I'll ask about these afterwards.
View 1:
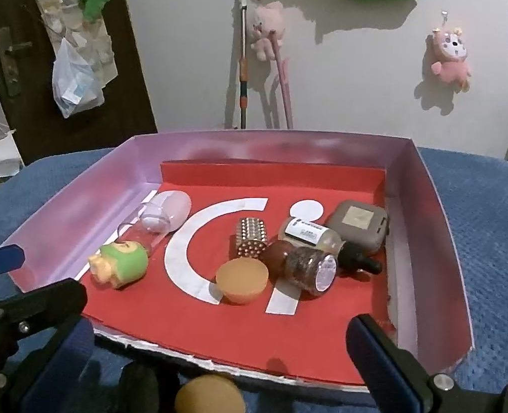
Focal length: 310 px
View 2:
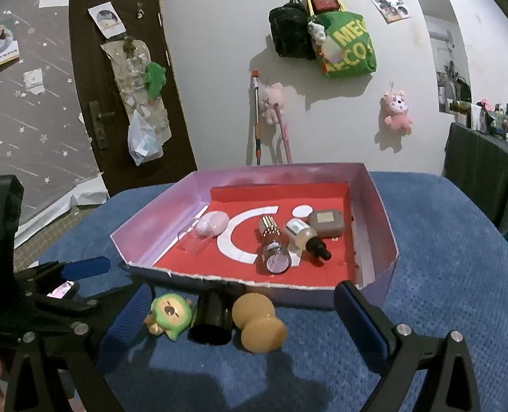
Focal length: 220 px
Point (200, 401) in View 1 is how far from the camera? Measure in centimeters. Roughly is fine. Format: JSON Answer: {"answer_cm": 13}
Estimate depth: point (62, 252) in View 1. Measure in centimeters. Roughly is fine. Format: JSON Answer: {"answer_cm": 25}
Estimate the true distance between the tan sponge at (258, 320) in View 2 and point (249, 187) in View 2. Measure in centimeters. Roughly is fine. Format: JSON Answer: {"answer_cm": 27}
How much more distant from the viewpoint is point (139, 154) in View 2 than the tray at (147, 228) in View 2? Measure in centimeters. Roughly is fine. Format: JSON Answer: {"answer_cm": 73}
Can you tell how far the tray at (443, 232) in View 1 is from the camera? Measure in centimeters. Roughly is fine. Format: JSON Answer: {"answer_cm": 16}
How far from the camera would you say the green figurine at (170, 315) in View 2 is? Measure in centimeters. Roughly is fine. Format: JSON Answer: {"answer_cm": 17}
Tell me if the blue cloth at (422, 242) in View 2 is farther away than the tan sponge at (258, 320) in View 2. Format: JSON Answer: {"answer": true}
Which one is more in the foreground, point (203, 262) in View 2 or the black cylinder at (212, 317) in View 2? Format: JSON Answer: {"answer": "black cylinder at (212, 317) in View 2"}
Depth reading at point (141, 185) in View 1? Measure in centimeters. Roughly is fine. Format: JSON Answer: {"answer_cm": 37}
